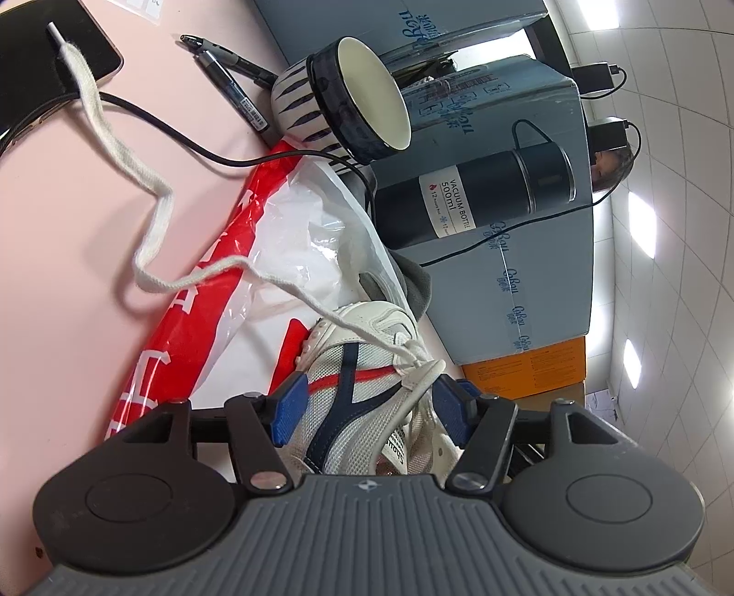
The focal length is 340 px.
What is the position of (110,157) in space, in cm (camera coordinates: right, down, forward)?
(-11.4, -6.2, 11.1)

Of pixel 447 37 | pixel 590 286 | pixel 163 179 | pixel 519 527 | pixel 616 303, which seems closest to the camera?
pixel 519 527

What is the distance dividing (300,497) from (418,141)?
0.35 meters

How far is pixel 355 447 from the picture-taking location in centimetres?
15.5

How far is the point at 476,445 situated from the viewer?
73 mm

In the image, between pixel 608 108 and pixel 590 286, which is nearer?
pixel 590 286

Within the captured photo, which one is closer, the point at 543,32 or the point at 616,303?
the point at 543,32

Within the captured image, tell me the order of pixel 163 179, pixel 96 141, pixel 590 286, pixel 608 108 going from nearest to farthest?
pixel 96 141, pixel 163 179, pixel 590 286, pixel 608 108

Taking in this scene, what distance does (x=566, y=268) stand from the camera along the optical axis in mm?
446

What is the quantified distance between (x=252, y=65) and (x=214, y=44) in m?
0.05

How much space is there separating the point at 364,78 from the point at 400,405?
0.28 m

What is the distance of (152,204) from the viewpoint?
13.2cm

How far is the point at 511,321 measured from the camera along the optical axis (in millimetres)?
546

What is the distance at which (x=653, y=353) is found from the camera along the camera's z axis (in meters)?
3.16

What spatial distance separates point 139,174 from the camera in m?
0.12

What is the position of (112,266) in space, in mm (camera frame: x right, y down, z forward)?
(-101, -13, 109)

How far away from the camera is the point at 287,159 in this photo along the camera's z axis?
0.23 metres

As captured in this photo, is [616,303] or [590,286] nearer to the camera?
[590,286]

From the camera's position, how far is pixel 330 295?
254 millimetres

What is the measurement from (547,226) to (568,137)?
0.12 m

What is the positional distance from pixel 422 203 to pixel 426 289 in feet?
0.27

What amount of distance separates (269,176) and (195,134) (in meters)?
0.06

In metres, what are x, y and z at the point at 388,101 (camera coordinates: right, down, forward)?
(0.020, -0.189, 0.291)
